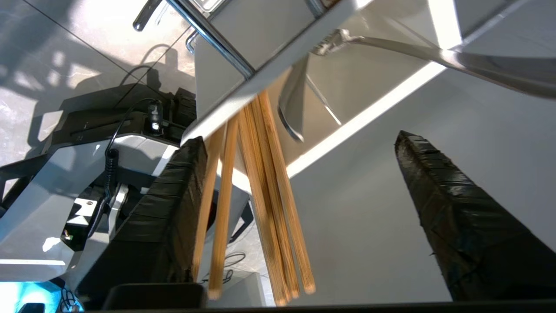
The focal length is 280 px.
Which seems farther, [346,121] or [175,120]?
[175,120]

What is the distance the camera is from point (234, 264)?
1483 mm

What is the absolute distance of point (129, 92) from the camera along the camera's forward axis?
0.711 metres

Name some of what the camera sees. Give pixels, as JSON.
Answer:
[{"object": "grey metal spoon", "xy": [292, 106]}]

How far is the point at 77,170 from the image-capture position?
55.1cm

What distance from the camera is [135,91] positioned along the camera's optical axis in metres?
0.713

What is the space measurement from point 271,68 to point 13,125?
867 millimetres

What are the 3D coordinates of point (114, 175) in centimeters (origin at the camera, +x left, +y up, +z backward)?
(33.7, -2.9, -58.3)

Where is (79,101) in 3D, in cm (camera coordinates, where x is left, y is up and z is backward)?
(49.2, 15.0, -69.9)

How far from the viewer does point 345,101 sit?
19.5cm

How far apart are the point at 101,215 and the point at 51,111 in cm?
28.7

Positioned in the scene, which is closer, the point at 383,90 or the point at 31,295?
the point at 383,90

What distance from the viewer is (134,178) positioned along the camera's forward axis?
0.606 metres

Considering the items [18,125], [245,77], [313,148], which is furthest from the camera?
[18,125]

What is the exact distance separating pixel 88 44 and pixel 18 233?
442 mm

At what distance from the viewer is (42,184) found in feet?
1.829

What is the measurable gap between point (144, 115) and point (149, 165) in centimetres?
10.4

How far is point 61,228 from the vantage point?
25.30 inches
